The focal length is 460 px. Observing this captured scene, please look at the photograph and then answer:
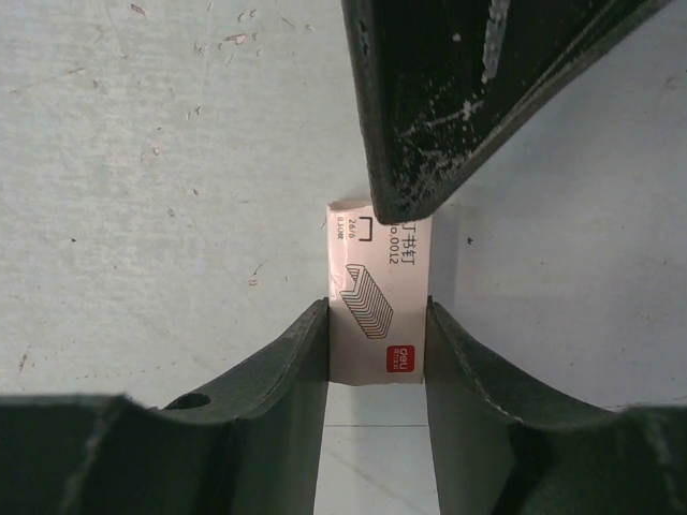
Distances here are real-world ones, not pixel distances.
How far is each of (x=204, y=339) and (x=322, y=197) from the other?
64 millimetres

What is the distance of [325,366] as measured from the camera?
12.8 centimetres

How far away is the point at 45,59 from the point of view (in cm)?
14.2

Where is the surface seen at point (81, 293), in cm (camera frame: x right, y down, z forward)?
(-8.7, 1.2, 16.0)

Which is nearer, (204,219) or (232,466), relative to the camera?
(232,466)

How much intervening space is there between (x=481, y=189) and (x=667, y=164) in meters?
0.060

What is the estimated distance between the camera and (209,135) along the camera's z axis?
0.145 metres

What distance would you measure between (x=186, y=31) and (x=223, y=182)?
0.045 metres

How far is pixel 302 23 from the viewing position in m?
0.136

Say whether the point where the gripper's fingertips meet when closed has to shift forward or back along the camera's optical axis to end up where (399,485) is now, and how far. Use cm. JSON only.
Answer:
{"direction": "forward", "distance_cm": 2.4}

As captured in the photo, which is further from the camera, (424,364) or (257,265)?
(257,265)

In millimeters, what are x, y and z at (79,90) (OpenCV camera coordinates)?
(-79, -50, 144)

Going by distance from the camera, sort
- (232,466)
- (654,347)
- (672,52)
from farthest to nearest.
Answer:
(654,347)
(672,52)
(232,466)

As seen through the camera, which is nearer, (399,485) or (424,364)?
(424,364)

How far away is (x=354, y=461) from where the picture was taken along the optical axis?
171 mm

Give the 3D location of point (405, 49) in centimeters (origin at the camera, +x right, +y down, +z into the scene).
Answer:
(1.1, -3.6, 7.9)

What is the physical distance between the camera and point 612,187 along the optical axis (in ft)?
0.465

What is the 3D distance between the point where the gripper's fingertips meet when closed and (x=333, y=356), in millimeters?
22

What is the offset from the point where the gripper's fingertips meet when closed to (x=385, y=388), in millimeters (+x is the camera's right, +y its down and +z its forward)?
(5, 30, 14)

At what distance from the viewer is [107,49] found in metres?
0.141

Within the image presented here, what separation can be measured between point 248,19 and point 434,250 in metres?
0.089

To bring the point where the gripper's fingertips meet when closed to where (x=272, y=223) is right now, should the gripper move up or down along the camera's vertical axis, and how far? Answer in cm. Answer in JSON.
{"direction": "up", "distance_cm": 2.8}

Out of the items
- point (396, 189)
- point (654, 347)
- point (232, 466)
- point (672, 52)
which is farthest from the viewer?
point (654, 347)

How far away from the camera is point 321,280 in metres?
0.155

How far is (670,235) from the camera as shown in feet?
0.473

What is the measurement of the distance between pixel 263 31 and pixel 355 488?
0.160m
